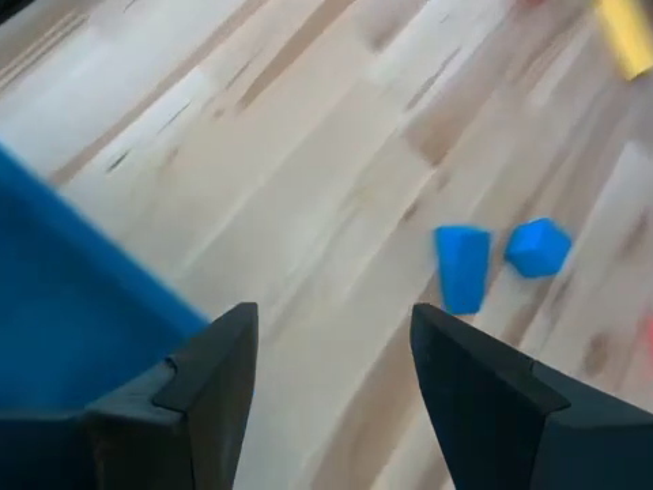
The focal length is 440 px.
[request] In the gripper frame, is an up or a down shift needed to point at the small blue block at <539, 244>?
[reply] Down.
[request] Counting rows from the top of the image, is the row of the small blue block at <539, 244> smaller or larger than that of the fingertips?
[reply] Smaller.
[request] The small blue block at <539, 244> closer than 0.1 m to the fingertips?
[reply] Nope.
